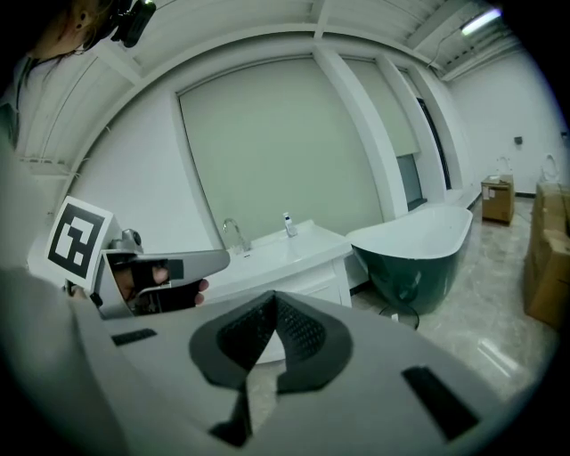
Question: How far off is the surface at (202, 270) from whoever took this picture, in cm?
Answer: 12.4 centimetres

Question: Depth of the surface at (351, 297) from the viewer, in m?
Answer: 1.025 metres

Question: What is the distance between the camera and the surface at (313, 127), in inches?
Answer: 38.2 inches

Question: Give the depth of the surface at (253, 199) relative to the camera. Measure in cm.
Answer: 104.1 centimetres

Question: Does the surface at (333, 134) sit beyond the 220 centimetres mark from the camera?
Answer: No

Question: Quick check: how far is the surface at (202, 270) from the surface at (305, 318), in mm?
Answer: 110 millimetres

